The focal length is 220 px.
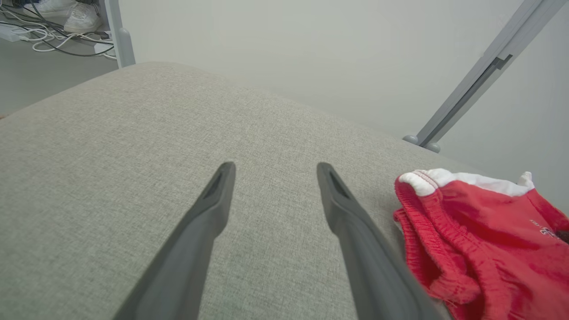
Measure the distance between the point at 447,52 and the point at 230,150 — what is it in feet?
1.840

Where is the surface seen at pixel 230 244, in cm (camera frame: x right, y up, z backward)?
(-4.0, -6.9, -16.5)

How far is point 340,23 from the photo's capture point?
52.6 centimetres

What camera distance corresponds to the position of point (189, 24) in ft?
2.130

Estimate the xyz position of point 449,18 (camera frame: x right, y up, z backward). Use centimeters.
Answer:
(35.9, 29.4, -45.5)

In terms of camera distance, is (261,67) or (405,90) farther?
(261,67)

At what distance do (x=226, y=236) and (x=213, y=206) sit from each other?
0.103 m

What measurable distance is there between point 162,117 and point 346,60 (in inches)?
19.17

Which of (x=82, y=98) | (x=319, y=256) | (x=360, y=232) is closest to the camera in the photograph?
(x=360, y=232)

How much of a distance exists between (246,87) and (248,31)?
1.074ft

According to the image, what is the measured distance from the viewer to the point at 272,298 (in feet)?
0.477

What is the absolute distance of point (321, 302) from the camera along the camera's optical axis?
0.489ft

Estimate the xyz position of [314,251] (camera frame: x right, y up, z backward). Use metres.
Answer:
(0.025, -0.079, -0.174)

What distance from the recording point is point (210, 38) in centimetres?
65.7

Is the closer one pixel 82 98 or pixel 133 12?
pixel 82 98

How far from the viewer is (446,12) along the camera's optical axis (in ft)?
1.479

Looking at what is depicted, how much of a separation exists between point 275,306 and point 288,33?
23.89 inches

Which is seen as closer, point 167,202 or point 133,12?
point 167,202

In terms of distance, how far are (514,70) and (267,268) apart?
68.5 centimetres

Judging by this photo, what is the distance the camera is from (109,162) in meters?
0.196

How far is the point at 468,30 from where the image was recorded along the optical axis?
45.8cm

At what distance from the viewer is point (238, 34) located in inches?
24.50

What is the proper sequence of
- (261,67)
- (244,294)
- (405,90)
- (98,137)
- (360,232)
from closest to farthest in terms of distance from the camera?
(360,232) → (244,294) → (98,137) → (405,90) → (261,67)
